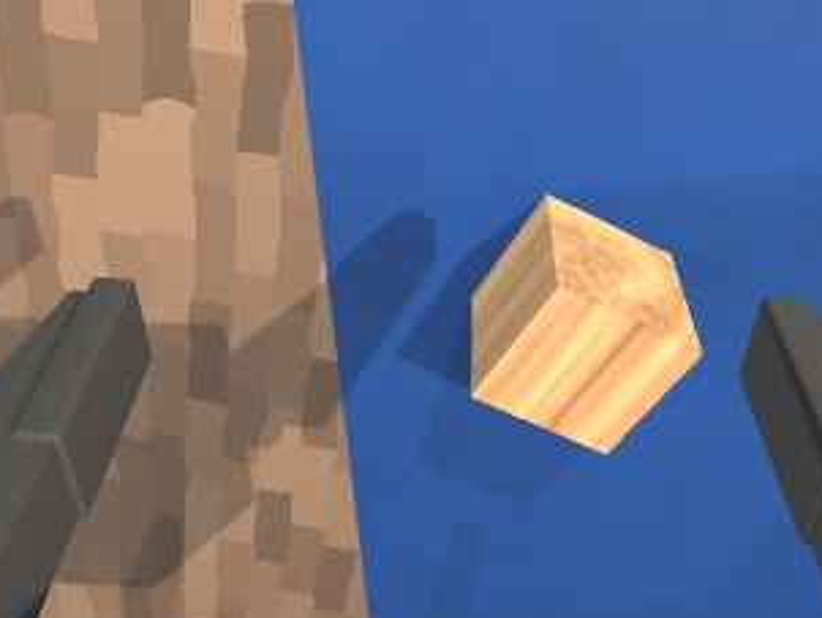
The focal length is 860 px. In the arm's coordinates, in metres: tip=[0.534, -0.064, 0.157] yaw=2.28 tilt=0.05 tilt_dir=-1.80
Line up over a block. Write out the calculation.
Block: pixel (578, 328)
Spot straight below the gripper: (459, 49)
Error right in the picture ~ 0.025 m
Error up in the picture ~ -0.044 m
Picture right, in the arm's axes = (cos(yaw), sin(yaw)) = (cos(2.28), sin(2.28)) = (-0.651, 0.759)
Picture up, in the arm's axes = (-sin(yaw), cos(yaw)) = (-0.759, -0.651)
Move = error right * picture right + error up * picture up = 0.025 * (-0.651, 0.759) + (-0.044) * (-0.759, -0.651) = (0.017, 0.048) m
Target = tip + move = (0.534, -0.064) + (0.017, 0.048) = (0.551, -0.016) m
Distance to move = sqrt(0.017**2 + 0.048**2) = 0.051 m
Lined up already (within 0.02 m)? 0.051 >= 0.02, so no
